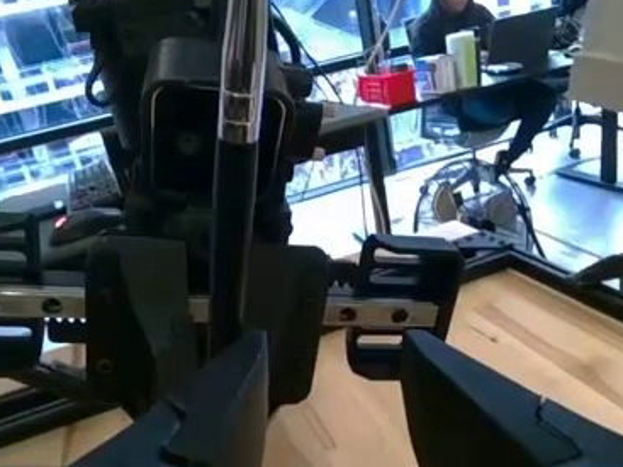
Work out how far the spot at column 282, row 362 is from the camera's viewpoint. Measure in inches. Around 7.0 inches
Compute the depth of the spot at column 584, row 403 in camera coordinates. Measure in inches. Around 17.5 inches
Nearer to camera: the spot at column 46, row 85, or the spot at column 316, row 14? The spot at column 46, row 85
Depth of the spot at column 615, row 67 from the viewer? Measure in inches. Around 7.2 inches
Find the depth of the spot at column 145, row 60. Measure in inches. Around 9.1 inches
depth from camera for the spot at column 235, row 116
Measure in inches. Around 4.6 inches
